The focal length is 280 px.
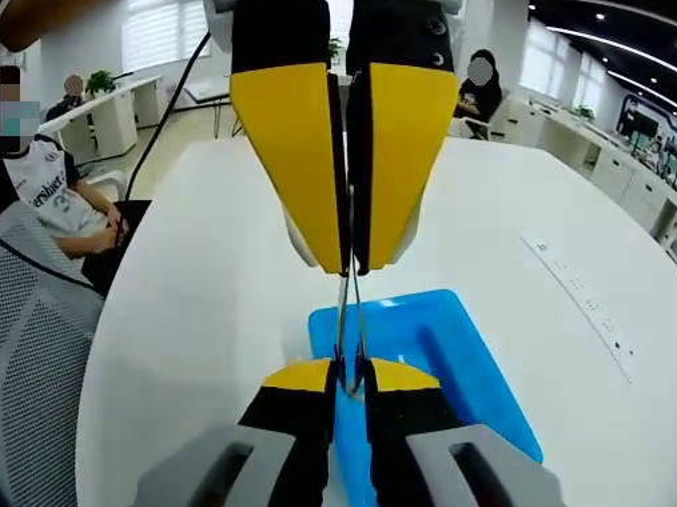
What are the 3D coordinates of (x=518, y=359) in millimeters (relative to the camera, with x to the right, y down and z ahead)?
(174, 109, 222)

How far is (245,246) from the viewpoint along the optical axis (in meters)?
0.33

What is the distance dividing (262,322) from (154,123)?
4258 millimetres

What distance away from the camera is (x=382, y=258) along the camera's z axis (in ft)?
0.21

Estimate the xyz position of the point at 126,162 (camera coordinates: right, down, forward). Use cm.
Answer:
(-227.7, -90.7, 225.8)

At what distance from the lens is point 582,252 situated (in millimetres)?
351

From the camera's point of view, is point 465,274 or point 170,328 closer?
point 170,328

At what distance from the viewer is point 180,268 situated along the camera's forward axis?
288 millimetres

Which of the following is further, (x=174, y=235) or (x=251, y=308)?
(x=174, y=235)

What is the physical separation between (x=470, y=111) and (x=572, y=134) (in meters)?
1.54

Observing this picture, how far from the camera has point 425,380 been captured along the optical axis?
85 mm

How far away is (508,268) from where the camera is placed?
0.32m

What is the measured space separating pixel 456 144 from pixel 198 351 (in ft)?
2.45

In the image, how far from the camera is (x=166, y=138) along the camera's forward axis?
2.74 m

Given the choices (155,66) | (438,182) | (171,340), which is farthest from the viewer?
(155,66)

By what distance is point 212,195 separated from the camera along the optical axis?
0.41 m

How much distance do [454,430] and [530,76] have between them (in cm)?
544.6
